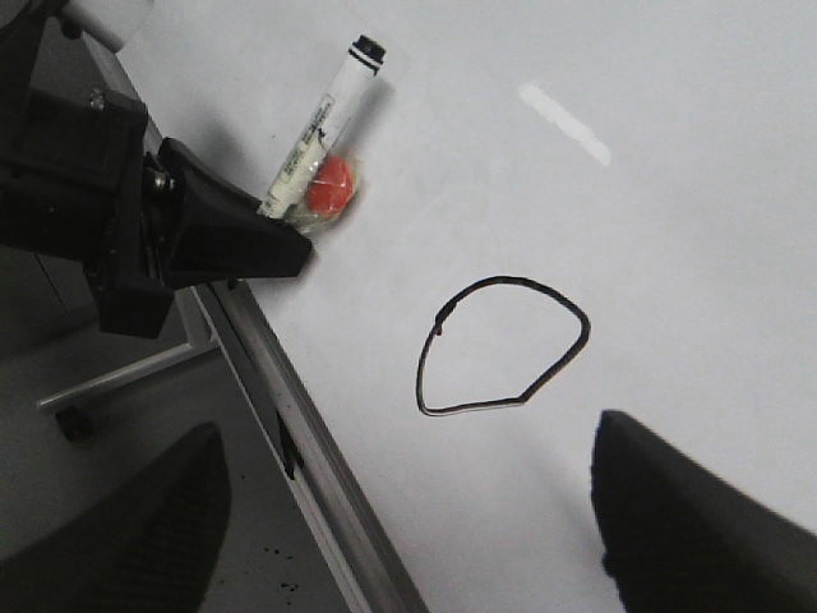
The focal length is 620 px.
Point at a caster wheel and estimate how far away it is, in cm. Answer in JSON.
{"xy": [74, 424], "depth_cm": 122.9}
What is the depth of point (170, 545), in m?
0.087
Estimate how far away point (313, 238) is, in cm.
32.0
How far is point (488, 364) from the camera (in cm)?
24.9
